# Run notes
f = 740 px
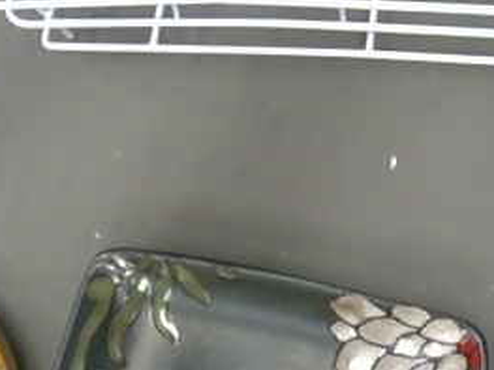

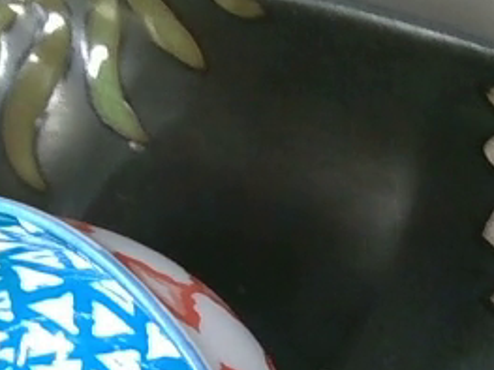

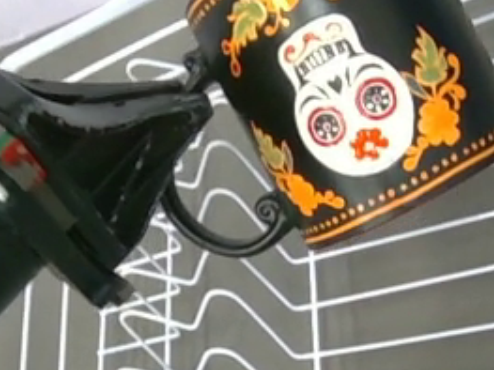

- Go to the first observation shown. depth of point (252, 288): 13 inches
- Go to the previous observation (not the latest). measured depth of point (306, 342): 6 inches
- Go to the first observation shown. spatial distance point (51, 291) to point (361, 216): 6 inches
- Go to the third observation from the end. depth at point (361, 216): 14 inches
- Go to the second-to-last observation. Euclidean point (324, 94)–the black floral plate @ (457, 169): 1 inch
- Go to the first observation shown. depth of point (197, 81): 16 inches
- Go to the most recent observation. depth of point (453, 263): 16 inches
